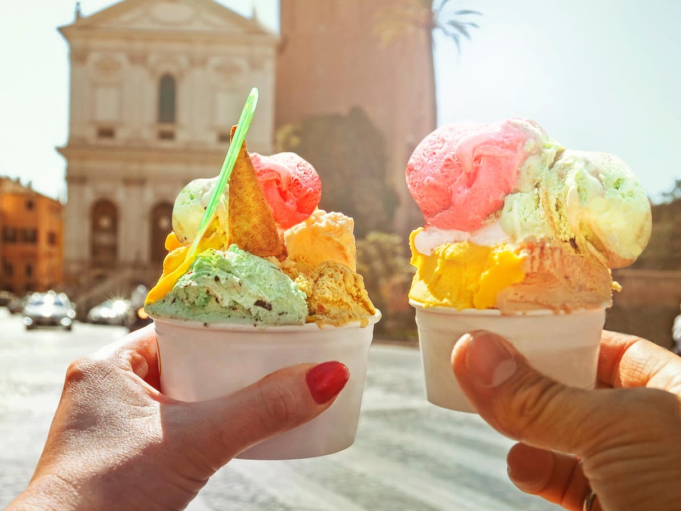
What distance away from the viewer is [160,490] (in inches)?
67.8

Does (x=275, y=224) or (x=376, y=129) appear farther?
(x=376, y=129)

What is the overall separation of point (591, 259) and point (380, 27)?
121 feet

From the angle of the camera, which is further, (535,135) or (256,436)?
(535,135)

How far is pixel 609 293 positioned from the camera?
6.82ft

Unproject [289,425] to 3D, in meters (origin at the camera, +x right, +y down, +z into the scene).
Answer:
(-0.13, 0.42, 1.81)

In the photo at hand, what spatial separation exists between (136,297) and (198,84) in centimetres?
1422

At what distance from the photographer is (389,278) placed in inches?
782

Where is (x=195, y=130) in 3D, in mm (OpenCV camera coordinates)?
(-7739, -6680, 38765)

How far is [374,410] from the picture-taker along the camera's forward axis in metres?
10.7

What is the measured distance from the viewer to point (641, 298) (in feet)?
52.9

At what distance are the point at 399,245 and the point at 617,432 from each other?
66.6 ft

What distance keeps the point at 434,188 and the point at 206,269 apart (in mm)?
747

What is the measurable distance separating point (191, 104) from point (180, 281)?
125 feet

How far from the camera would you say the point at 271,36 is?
38.4 meters

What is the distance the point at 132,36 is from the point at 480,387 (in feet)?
131

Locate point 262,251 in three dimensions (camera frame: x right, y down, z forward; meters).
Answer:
(-0.23, -0.01, 2.11)

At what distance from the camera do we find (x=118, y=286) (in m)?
35.8

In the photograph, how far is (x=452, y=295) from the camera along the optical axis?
2.03m

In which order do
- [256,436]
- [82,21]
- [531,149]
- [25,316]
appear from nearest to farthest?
[256,436] < [531,149] < [25,316] < [82,21]

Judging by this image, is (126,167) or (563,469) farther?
(126,167)

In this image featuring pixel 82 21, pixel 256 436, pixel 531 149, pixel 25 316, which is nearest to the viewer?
pixel 256 436

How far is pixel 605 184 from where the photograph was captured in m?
2.01
